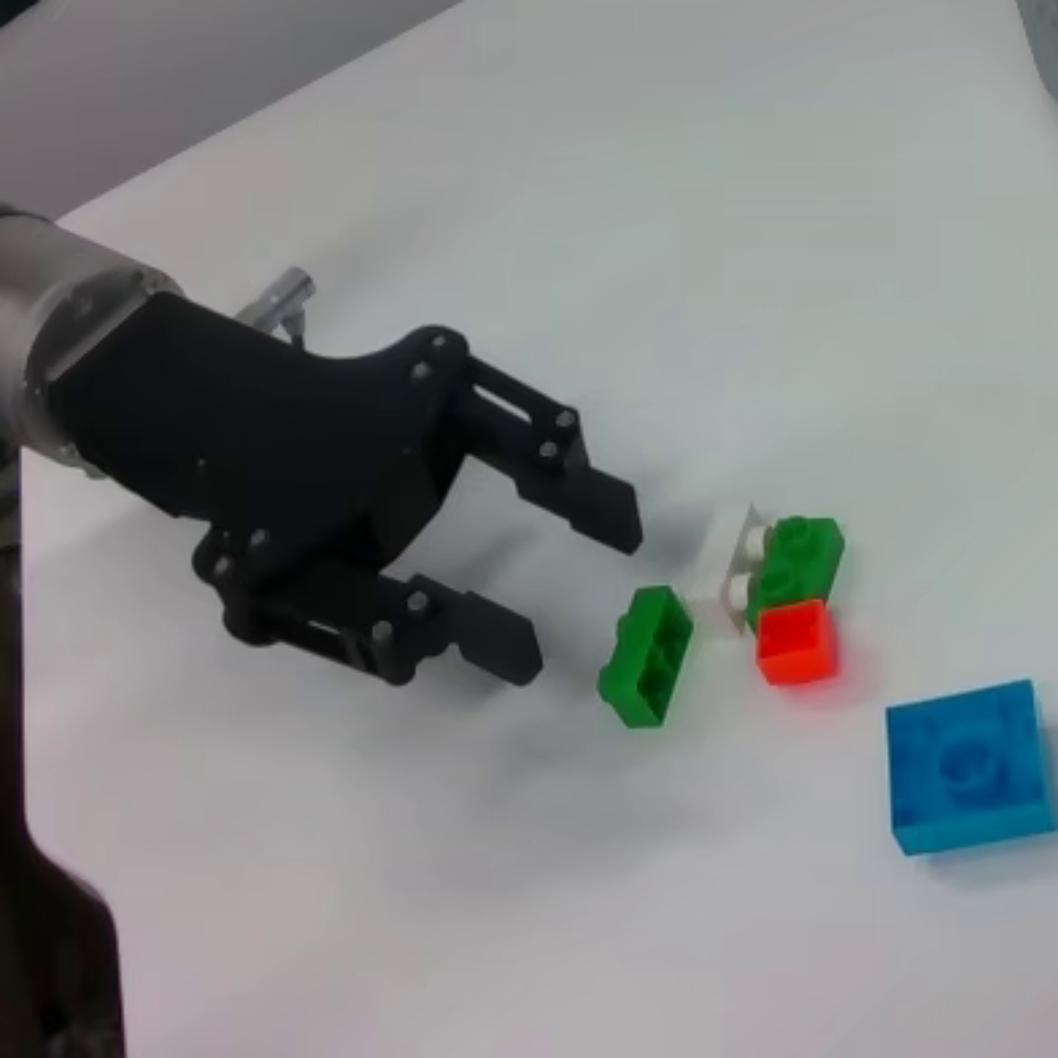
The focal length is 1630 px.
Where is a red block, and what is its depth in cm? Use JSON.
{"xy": [797, 641], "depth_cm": 37.8}
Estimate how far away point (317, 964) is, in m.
0.375
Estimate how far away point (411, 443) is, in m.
0.369
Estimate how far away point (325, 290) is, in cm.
61.6
